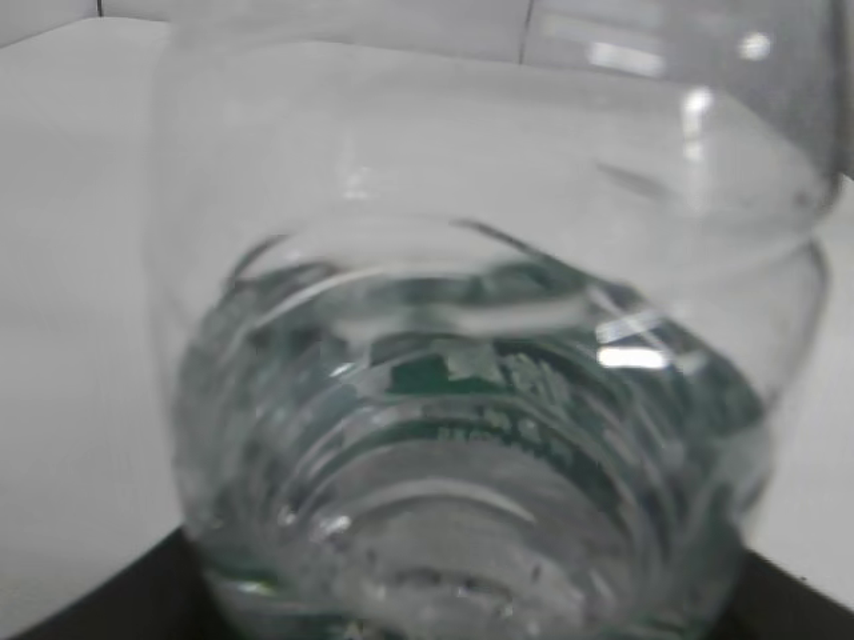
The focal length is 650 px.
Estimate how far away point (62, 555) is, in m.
0.155
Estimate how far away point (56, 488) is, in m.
0.170
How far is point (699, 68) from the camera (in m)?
0.657
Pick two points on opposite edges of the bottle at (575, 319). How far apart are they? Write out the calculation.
True size ≈ 26.8 cm
Endpoints: (154, 319), (817, 319)
Size in pixels = 817 - 154 = 663 px
